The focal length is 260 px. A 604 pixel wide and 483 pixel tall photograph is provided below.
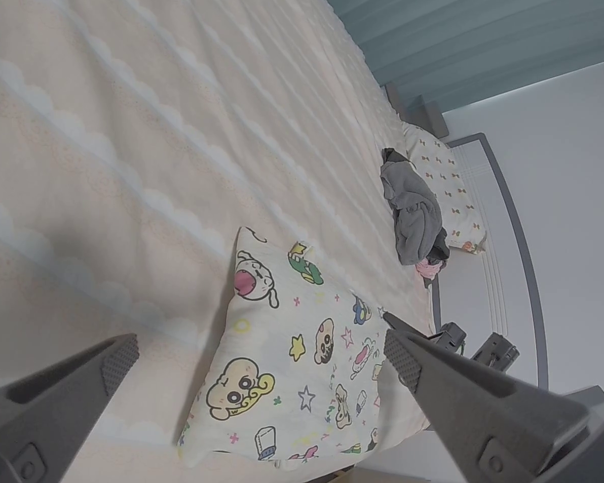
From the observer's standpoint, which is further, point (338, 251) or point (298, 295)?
point (338, 251)

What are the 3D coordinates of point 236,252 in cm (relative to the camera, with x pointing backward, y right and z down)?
(-22.5, -5.6, 1.1)

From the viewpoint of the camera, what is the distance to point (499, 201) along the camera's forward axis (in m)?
1.168

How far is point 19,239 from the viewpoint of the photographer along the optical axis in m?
0.093

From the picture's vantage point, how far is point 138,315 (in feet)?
0.490

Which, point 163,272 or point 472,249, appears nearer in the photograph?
point 163,272

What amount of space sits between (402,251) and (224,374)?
0.640 metres

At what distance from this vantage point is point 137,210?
158 mm

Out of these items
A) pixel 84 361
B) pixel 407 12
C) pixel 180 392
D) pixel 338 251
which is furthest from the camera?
pixel 407 12

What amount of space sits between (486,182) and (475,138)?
33.7 cm

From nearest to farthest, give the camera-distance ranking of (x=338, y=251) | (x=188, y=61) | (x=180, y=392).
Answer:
(x=180, y=392)
(x=188, y=61)
(x=338, y=251)

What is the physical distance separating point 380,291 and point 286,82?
44.1cm

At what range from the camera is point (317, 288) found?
254 millimetres

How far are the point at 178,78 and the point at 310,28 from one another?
1.632 feet

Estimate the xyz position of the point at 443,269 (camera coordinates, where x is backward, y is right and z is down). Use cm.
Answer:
(-119.0, 66.6, 14.2)

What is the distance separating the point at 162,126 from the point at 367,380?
15.22 inches

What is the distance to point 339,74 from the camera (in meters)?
0.619

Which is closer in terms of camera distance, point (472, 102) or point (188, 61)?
point (188, 61)

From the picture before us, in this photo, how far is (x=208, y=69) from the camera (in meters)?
0.233

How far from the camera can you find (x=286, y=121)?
1.139 feet

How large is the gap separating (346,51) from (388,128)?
0.363 m

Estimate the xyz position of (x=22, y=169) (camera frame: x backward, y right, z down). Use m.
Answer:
(-0.094, -0.158, -0.037)

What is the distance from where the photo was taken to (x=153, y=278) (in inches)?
6.41
